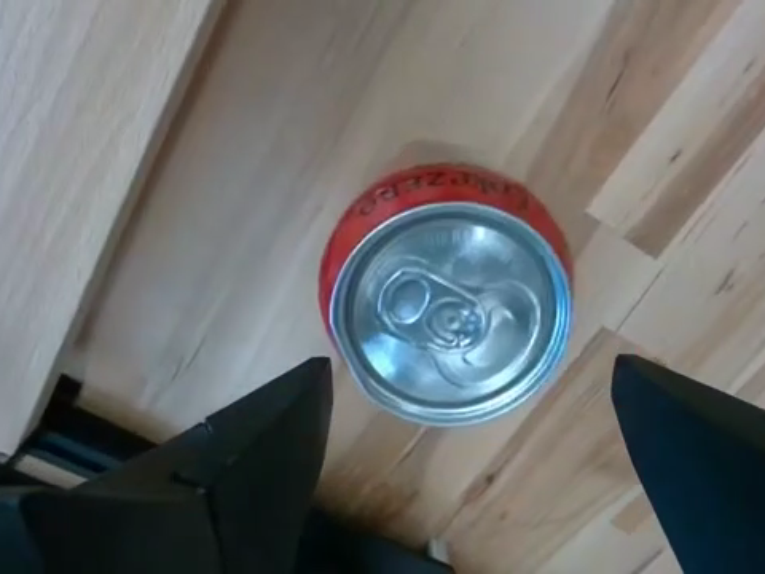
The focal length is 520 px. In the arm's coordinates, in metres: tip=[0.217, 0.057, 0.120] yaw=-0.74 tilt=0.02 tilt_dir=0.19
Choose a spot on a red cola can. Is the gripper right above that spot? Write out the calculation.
Red cola can: at (447, 286)
Where the gripper would land: (473, 359)
Error right in the image ≈ -0.006 m
Error up in the image ≈ 0.017 m
Image right, in the arm's axes = (cos(yaw), sin(yaw)) = (cos(-0.74), sin(-0.74)) = (0.738, -0.674)
Image up, in the arm's axes = (-sin(yaw), cos(yaw)) = (0.674, 0.738)
Move = error right * image right + error up * image up = -0.006 * (0.738, -0.674) + 0.017 * (0.674, 0.738) = (0.007, 0.017) m
Target = tip + move = (0.217, 0.057) + (0.007, 0.017) = (0.224, 0.074) m
Distance to move = sqrt(0.007^2 + 0.017^2) = 0.018 m
Lined up (within 0.02 m)? 0.018 < 0.02, so yes
